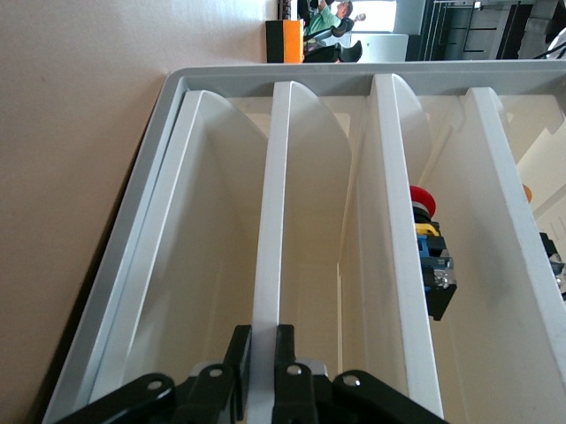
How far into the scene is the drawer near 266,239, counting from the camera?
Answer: 17.3 cm
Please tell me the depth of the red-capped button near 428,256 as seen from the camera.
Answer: 17.7 cm
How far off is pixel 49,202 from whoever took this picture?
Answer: 14.3 cm
